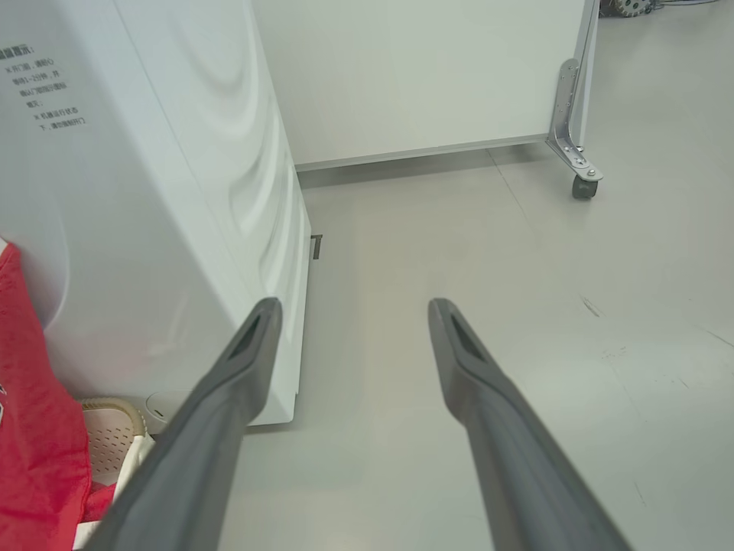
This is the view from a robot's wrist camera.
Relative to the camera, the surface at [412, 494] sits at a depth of 38 centimeters.
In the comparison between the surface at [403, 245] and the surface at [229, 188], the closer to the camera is the surface at [229, 188].
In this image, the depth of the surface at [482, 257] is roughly 67 centimeters.
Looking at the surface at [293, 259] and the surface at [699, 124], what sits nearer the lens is the surface at [293, 259].
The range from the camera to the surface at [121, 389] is 35 centimeters.
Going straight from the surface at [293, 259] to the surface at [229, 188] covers 23 centimeters.
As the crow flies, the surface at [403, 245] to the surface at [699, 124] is 82 centimeters.
